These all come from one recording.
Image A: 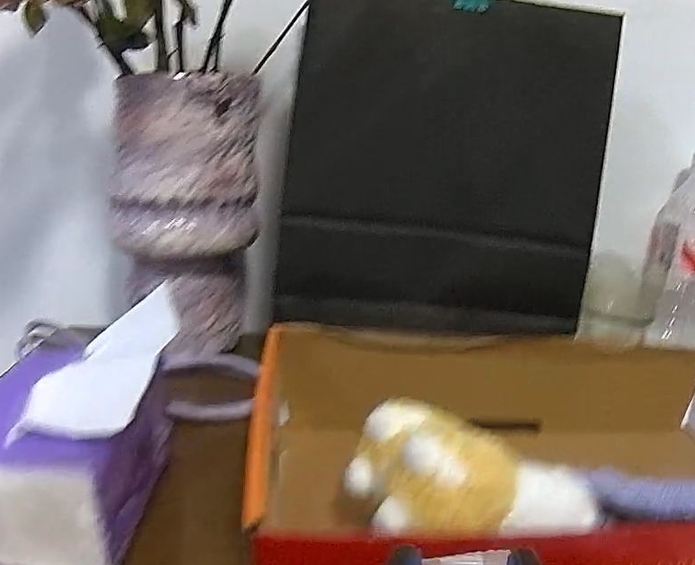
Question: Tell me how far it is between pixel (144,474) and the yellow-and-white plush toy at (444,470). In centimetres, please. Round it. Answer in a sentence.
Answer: Pixel (144,474) and the yellow-and-white plush toy at (444,470) sit about 17 centimeters from each other.

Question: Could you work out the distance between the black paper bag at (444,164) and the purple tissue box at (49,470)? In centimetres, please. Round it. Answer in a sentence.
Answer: From the black paper bag at (444,164) to the purple tissue box at (49,470) it is 37 centimeters.

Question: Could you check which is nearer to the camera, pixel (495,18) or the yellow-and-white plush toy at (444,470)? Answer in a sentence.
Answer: Comparing pixel (495,18) with the yellow-and-white plush toy at (444,470), the nearer to the camera is the yellow-and-white plush toy at (444,470).

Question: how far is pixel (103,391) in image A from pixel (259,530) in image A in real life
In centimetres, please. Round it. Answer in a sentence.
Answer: The direct distance between pixel (259,530) in image A and pixel (103,391) in image A works out to 12 centimeters.

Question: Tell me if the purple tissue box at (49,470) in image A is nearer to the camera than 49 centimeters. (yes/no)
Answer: Yes.

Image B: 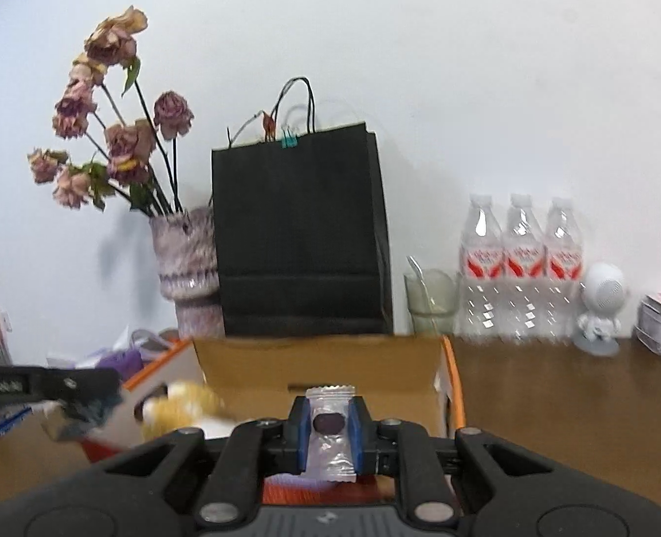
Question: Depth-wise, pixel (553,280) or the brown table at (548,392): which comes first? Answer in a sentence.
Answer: Between the brown table at (548,392) and pixel (553,280), the nearer to the camera turns out to be the brown table at (548,392).

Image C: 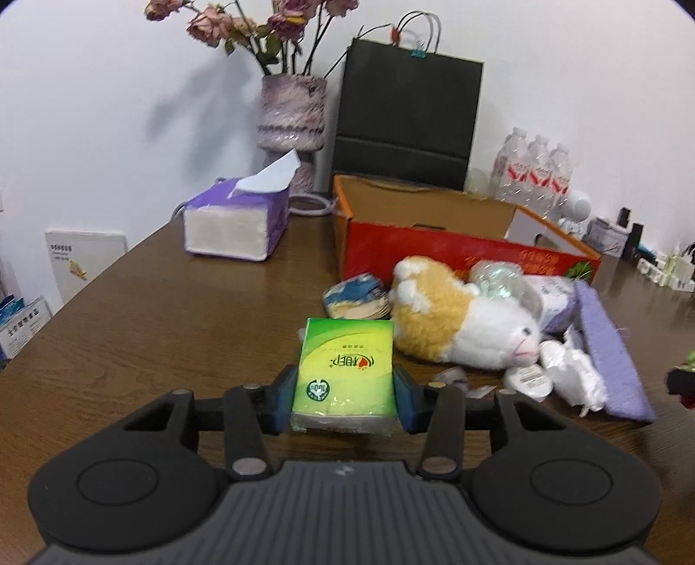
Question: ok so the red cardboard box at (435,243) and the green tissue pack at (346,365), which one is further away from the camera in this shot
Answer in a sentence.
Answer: Of the red cardboard box at (435,243) and the green tissue pack at (346,365), the one farther from the camera is the red cardboard box.

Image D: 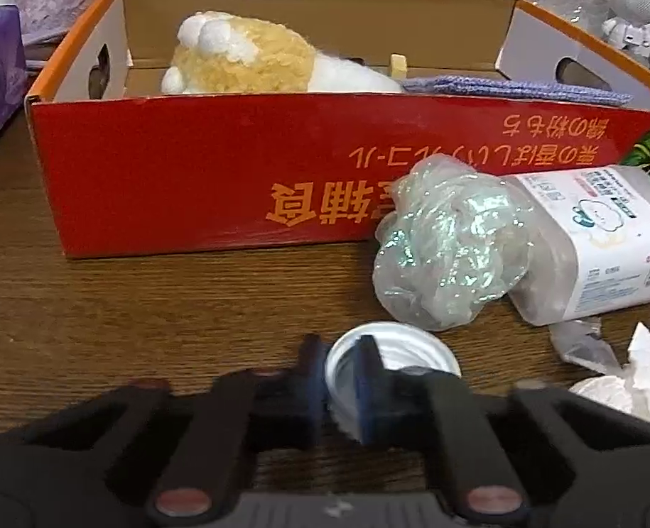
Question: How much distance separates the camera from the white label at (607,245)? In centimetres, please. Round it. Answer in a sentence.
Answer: The distance between the lens and the white label at (607,245) is 18 centimeters.

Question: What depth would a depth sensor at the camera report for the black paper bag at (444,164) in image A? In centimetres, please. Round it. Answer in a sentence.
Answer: Measured from the camera, the black paper bag at (444,164) in image A is 52 centimeters away.

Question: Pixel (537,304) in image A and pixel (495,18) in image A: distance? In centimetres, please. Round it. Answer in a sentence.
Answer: Measured point to point, pixel (537,304) in image A and pixel (495,18) in image A are 24 centimeters apart.

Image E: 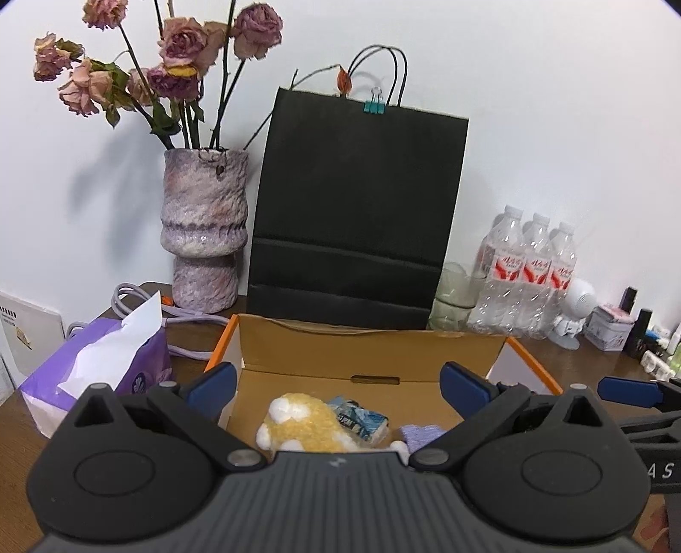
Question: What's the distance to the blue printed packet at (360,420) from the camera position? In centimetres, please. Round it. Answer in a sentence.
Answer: Looking through the camera, the blue printed packet at (360,420) is about 27 centimeters away.

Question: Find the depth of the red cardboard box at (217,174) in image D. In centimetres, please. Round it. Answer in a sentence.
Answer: The depth of the red cardboard box at (217,174) in image D is 19 centimeters.

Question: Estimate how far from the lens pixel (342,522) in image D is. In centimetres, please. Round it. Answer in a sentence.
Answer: In camera coordinates, pixel (342,522) in image D has a depth of 6 centimeters.

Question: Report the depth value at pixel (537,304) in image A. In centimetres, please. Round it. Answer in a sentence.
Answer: The z-distance from the camera to pixel (537,304) in image A is 54 centimeters.

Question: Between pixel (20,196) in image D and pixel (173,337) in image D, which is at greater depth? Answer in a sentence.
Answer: Looking at pixel (20,196) in image D and pixel (173,337) in image D, the one further back is pixel (20,196) in image D.

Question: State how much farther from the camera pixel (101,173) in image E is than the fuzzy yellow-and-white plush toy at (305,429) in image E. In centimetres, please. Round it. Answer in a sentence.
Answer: The depth gap between the fuzzy yellow-and-white plush toy at (305,429) in image E and the farther pixel (101,173) in image E is 30 centimeters.

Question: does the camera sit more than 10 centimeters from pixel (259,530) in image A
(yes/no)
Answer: Yes.

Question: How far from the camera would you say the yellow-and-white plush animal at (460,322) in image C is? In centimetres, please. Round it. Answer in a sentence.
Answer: The yellow-and-white plush animal at (460,322) in image C is at a depth of 21 centimeters.

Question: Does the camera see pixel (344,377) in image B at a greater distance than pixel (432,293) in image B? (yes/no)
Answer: No.

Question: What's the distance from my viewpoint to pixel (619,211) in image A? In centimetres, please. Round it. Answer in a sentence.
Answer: The distance from the camera to pixel (619,211) in image A is 63 centimeters.

